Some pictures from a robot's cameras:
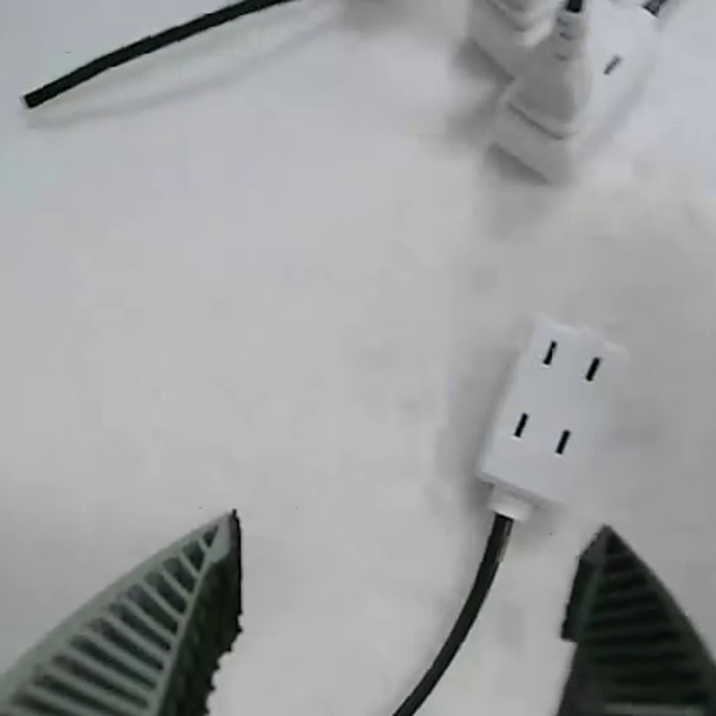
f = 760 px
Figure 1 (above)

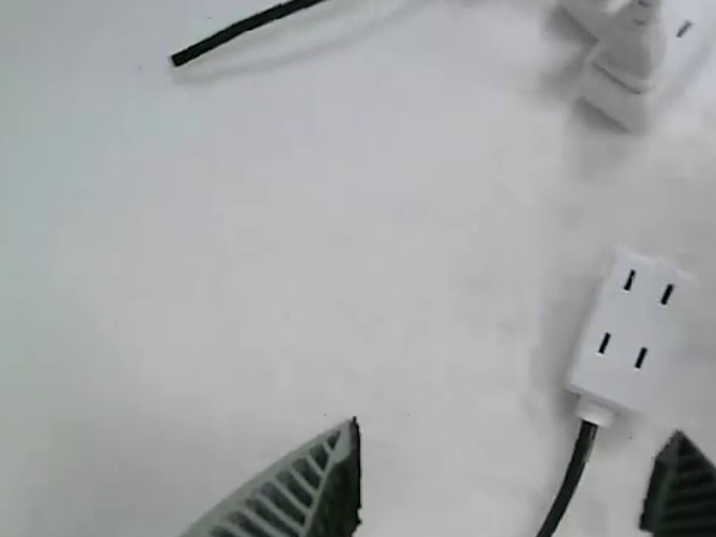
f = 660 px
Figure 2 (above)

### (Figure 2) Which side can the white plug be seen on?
right

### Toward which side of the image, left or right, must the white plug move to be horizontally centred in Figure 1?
left

